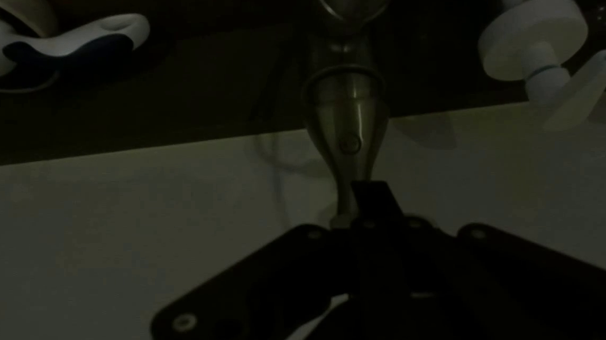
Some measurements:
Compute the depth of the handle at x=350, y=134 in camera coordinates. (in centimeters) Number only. 21.5
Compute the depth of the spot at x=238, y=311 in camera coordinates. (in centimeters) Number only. 8.9
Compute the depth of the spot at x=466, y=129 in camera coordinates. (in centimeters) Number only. 33.4
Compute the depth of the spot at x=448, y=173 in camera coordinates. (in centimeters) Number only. 32.0
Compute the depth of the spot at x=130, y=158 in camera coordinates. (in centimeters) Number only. 37.5
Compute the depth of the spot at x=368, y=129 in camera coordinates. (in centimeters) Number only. 21.6
